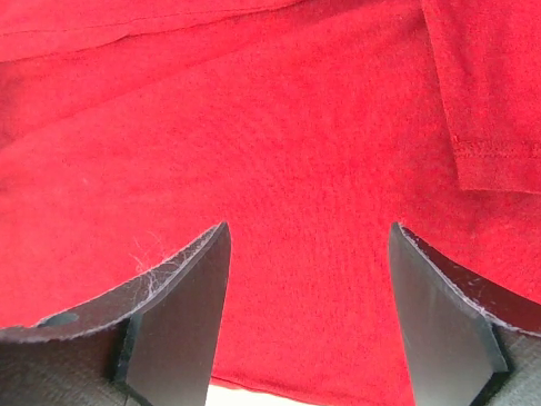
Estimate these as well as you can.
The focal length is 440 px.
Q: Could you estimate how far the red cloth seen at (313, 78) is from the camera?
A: around 24.3 cm
